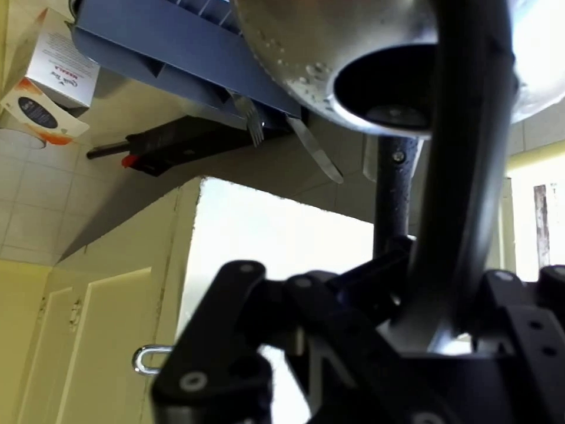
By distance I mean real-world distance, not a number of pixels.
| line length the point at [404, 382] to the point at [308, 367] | 5 centimeters |
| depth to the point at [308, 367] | 12 centimeters |
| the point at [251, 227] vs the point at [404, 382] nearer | The point at [404, 382] |
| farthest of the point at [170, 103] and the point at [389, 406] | The point at [170, 103] |
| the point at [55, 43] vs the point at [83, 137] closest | The point at [55, 43] |
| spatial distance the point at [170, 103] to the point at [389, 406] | 97 centimeters |
